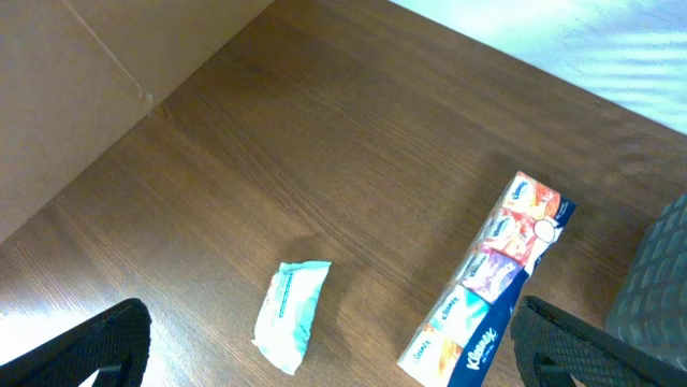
> how far is the long Kleenex tissue pack near (447, 356) off the gripper centerline, left or right?
A: right 10.3 centimeters
B: left 10.3 centimeters
A
> Tool tip moves 34 centimeters along its heading. Still short of the long Kleenex tissue pack near (447, 356) afterwards?
A: No
B: Yes
A
